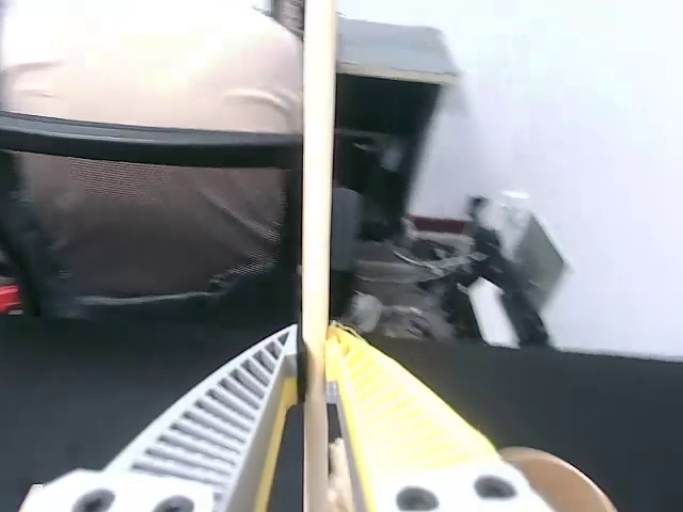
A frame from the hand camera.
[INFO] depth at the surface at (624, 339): 36 in
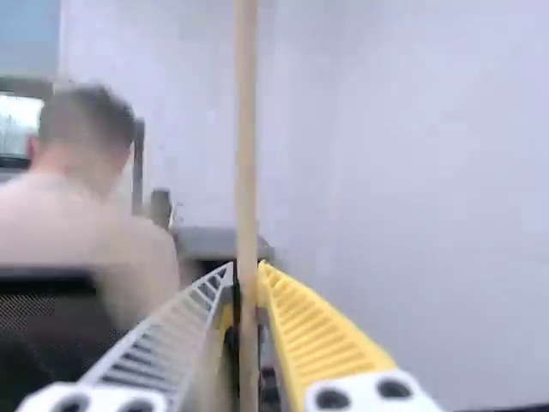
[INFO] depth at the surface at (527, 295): 28 in
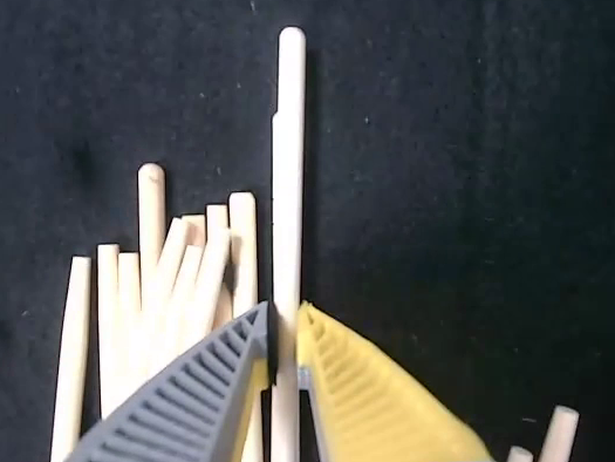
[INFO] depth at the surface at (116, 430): 4 in
